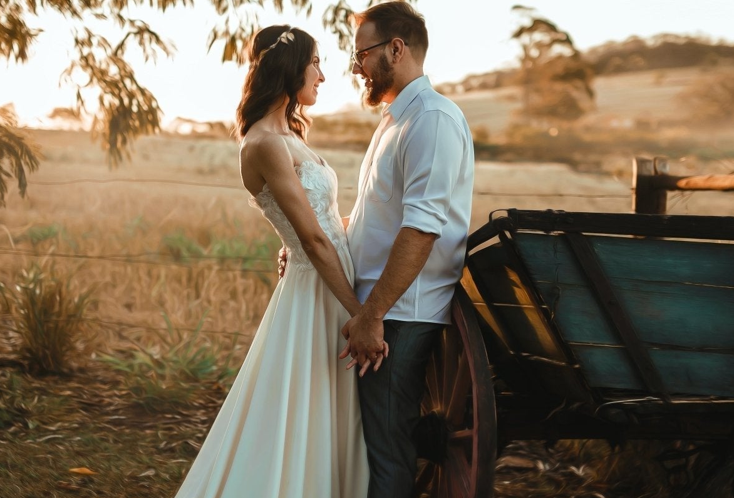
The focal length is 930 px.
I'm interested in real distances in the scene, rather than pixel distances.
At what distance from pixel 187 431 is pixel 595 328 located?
331 centimetres

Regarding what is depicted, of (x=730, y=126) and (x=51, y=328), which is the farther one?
(x=730, y=126)

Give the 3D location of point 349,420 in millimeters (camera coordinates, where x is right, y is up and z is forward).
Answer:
(-61, -572, 3084)

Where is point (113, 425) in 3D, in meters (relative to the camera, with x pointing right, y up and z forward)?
(-1.51, -1.06, 5.41)

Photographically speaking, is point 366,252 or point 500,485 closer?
point 366,252

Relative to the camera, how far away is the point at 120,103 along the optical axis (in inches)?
232

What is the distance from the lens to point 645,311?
2.68 m

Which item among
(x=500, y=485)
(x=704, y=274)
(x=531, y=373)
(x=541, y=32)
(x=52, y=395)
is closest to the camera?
(x=704, y=274)

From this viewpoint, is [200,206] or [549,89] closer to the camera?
[200,206]

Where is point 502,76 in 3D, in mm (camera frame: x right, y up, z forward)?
(3649, 4709, 26000)

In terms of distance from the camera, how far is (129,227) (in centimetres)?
887

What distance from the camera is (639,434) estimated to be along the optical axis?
2.92m

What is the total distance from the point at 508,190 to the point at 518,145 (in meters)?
8.13

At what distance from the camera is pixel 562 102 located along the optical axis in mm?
25378

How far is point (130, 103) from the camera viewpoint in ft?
19.4

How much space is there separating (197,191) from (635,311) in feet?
28.2

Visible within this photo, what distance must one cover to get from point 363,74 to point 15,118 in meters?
3.71

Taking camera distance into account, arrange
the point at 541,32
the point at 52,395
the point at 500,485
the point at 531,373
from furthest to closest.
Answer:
the point at 541,32, the point at 52,395, the point at 500,485, the point at 531,373

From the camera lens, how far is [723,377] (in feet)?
8.97

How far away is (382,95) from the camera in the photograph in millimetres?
3084

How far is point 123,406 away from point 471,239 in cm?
350

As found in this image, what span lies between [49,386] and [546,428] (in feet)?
12.6

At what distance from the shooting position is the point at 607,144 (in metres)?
24.6
